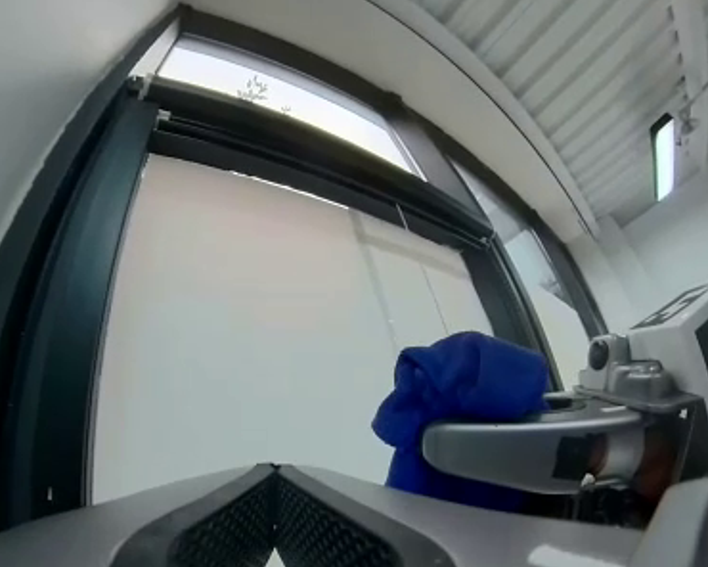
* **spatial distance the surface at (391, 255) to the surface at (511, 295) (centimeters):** 35.4
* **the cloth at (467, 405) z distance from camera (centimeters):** 12.5
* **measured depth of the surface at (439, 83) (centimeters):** 130.7
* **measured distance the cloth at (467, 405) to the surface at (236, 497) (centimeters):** 10.4
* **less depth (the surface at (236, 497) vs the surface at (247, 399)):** surface at (236, 497)
